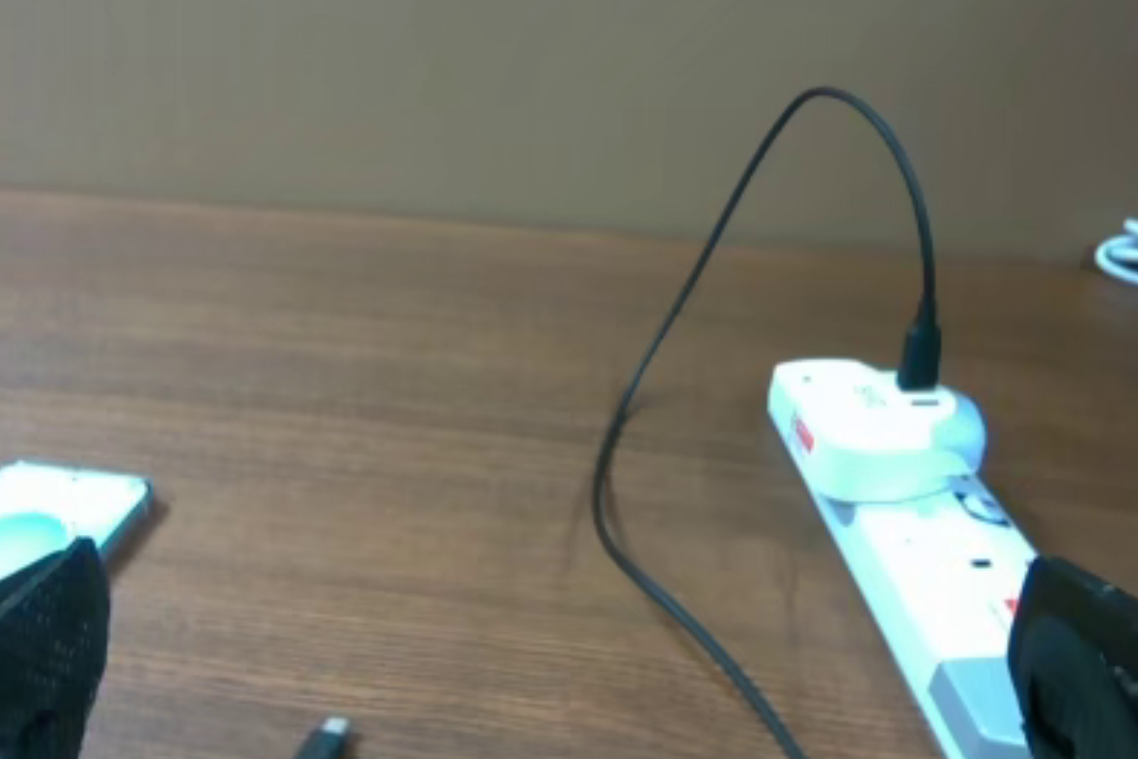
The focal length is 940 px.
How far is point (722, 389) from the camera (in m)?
0.476
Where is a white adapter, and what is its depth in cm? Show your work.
Pixel: (890, 444)
Endpoints: (864, 593), (1008, 519)
Size in the image = √((1008 - 864)² + (593 - 519)²) = 162 px
Real size ≈ 6.4 cm
Distance = focal length × real size / size in the image = 940 × 6.4 / 162 = 37.1 cm
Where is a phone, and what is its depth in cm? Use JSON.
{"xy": [39, 505], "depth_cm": 36.2}
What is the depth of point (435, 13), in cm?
60.0
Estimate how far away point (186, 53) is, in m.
0.623
